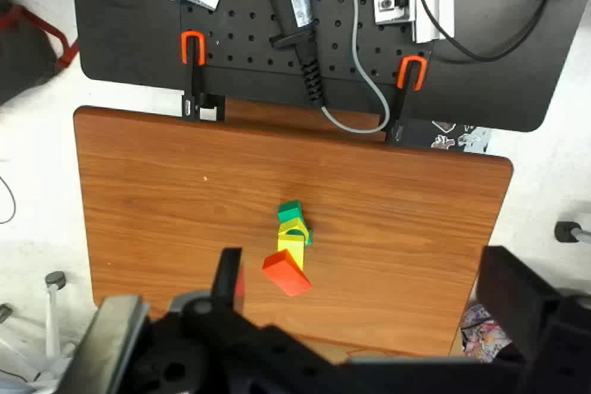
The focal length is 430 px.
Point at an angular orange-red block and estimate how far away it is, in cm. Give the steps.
Position in the image: (280, 268)
Edge pixels: (274, 282), (298, 266)
Apparent span = √((298 − 274)² + (282 − 266)²) = 29 px
Actual span ≈ 3.3 cm
Distance from the camera = focal length × actual span / apparent span = 430 × 3.3 / 29 = 48.9 cm
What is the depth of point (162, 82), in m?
0.57
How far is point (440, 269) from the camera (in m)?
0.64
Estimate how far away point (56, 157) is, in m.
1.50
